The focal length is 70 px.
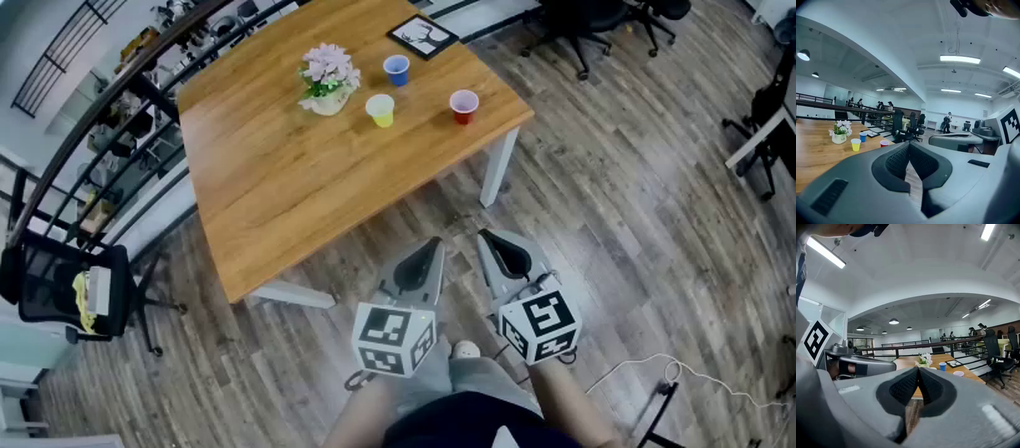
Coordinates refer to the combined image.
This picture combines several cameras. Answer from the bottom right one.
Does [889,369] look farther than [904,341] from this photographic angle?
No

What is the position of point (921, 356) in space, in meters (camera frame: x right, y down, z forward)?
(0.153, 0.245, 0.744)

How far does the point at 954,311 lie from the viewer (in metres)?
4.58

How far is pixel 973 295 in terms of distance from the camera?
1.13m

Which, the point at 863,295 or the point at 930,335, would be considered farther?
the point at 930,335

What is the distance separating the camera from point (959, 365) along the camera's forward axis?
0.58 m

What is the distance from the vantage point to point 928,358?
2.139 feet

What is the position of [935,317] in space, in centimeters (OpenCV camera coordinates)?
(248.9, -167.8, 558.4)

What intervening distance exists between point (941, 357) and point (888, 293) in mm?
2077

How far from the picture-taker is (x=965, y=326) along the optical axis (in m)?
4.77

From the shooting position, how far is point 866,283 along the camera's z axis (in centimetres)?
183.2

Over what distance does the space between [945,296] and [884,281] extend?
6.409ft

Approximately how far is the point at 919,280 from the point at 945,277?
2.607ft

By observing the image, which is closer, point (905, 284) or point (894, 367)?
point (894, 367)

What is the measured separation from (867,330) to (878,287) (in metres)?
4.64

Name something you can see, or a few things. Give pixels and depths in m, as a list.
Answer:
- blue cup (942, 366): 0.583 m

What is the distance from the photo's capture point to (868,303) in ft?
6.25

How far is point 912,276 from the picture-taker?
1529mm
